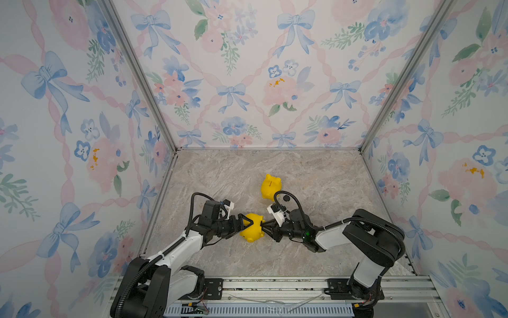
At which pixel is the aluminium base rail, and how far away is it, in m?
(261, 293), 0.752 m
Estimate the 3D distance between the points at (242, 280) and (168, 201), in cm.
53.7
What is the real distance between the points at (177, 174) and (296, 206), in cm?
67.6
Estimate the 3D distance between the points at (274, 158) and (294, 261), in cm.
58.2
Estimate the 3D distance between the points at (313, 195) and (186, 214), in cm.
64.6
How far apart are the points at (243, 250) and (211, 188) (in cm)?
36.5
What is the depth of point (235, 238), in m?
0.885
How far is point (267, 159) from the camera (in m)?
1.186
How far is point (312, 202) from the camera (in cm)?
100.5
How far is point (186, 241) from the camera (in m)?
0.562
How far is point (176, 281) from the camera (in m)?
0.556
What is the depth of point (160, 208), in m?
1.000
